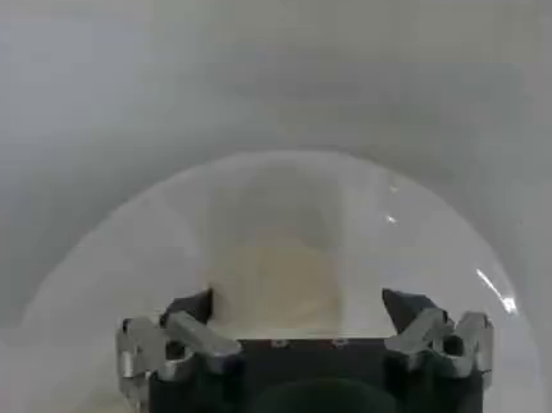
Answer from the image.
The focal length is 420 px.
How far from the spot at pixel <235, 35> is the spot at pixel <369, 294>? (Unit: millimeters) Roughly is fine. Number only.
177
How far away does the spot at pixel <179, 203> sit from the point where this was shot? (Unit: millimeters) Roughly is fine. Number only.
224
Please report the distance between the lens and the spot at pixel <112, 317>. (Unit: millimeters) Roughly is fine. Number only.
219
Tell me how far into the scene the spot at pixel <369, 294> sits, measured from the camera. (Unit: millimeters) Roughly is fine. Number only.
254
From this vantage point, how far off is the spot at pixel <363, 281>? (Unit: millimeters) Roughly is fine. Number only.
252
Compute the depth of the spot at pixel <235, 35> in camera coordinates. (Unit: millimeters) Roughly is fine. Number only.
250
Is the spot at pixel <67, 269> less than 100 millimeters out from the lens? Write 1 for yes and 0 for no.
0
